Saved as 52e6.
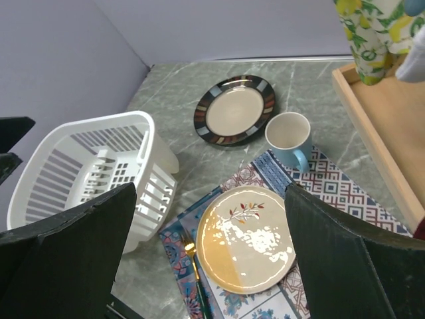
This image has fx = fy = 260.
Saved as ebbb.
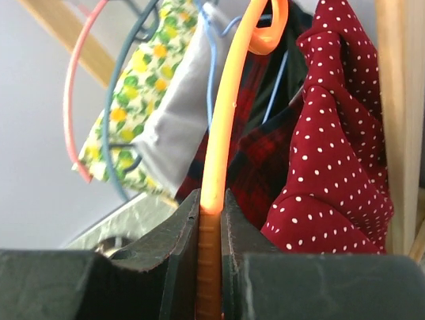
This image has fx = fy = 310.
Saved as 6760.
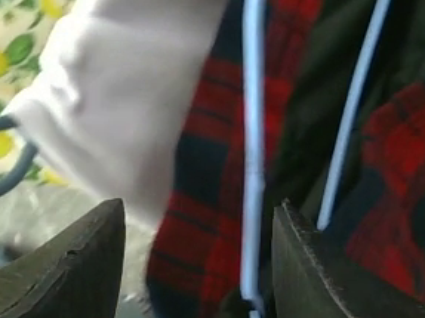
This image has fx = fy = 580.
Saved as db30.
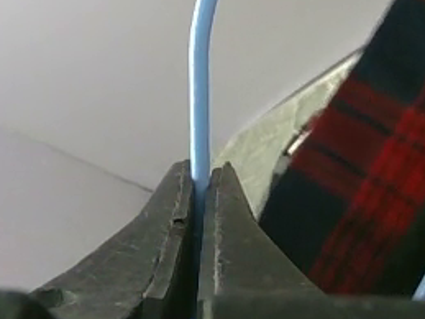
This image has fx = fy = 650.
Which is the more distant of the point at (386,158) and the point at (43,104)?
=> the point at (43,104)
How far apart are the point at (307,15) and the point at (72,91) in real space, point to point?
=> around 15.5 inches
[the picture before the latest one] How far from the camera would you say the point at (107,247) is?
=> around 5.0 inches
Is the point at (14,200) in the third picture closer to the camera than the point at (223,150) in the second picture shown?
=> no
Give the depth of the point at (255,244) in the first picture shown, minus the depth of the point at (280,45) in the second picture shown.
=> 2.8 inches
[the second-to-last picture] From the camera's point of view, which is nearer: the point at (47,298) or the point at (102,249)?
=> the point at (47,298)
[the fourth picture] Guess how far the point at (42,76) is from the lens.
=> around 39.1 inches
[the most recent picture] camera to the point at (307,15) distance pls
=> around 34.4 inches
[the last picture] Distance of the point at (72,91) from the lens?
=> around 40.3 inches
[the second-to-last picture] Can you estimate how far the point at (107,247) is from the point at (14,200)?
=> around 28.5 inches
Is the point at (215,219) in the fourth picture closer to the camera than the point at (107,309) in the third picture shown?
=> yes
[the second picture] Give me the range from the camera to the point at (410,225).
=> around 15.8 inches
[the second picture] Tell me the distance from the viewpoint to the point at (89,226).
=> around 38.2 inches
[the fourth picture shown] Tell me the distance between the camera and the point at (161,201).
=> around 4.7 inches
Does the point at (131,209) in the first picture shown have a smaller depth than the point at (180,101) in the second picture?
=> yes
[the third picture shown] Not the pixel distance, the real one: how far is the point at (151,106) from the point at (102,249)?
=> around 7.1 inches
